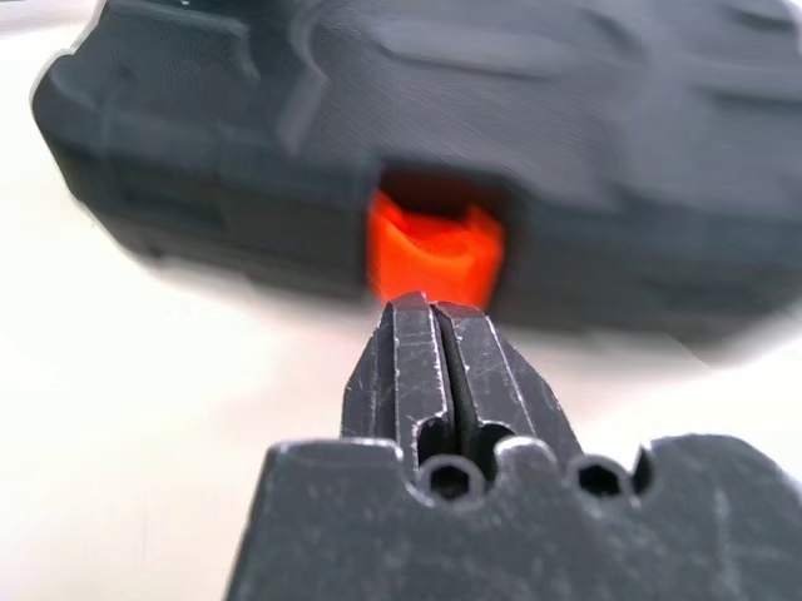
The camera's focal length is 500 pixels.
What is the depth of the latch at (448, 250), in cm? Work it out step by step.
True size ≈ 3.3 cm
Opposite edges: (367, 246), (504, 254)
Apparent size = √((504 − 367)² + (254 − 246)²) = 137 px
Depth = focal length × true size / apparent size = 500 × 3.3 / 137 = 12.0 cm
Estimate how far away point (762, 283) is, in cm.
11.9
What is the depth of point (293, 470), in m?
0.048
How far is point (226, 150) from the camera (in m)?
0.116
